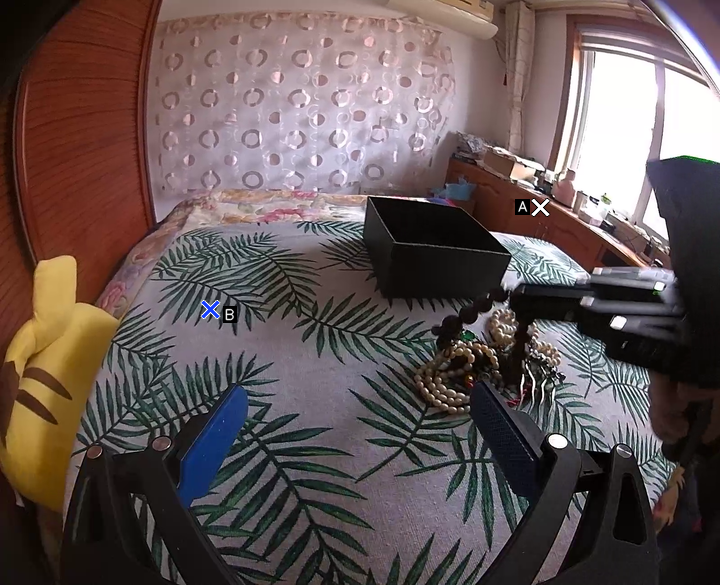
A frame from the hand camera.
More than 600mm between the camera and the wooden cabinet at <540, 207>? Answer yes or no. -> yes
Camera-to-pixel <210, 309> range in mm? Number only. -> 215
